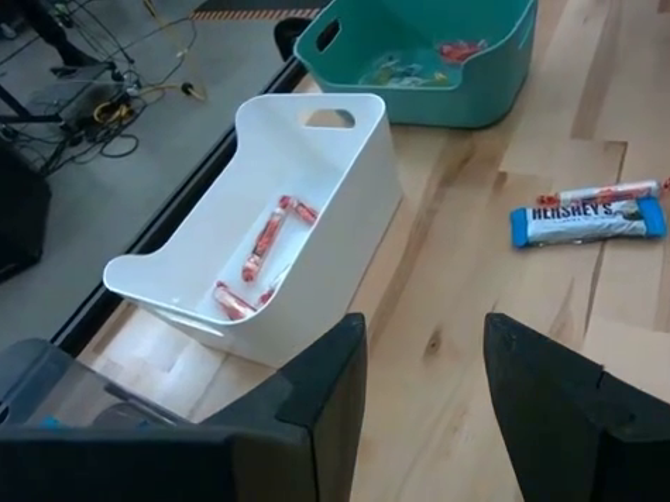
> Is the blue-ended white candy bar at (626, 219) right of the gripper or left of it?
Right.
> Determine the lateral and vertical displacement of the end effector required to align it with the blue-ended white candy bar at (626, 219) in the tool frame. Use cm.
Right: 14.3 cm and down: 2.3 cm.
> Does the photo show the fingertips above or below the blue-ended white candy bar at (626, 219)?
Below.
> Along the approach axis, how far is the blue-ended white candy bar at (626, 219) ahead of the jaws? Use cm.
18.3 cm.
